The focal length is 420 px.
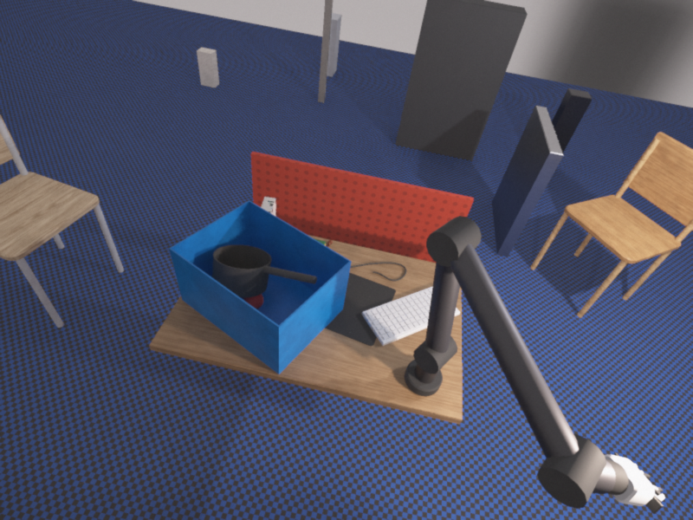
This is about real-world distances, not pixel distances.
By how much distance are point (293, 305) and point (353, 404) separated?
69.4cm

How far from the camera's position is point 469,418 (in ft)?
5.90

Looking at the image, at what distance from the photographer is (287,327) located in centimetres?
103.1

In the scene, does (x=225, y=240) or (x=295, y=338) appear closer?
(x=295, y=338)

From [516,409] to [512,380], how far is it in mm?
1273

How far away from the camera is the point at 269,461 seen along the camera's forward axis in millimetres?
1581

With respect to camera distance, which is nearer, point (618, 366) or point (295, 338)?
point (295, 338)

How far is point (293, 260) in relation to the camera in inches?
52.91

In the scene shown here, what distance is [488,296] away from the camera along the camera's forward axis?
796mm

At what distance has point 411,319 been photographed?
1315 mm

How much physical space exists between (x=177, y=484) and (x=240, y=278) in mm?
867

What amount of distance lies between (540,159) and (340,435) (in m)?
1.70

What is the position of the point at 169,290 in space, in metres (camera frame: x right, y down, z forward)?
(-0.892, 0.155, 2.094)

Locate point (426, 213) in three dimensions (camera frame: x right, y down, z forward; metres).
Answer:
(0.331, -0.191, 1.716)

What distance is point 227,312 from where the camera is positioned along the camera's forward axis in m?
1.13

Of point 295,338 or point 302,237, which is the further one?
point 302,237

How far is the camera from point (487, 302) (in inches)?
31.22
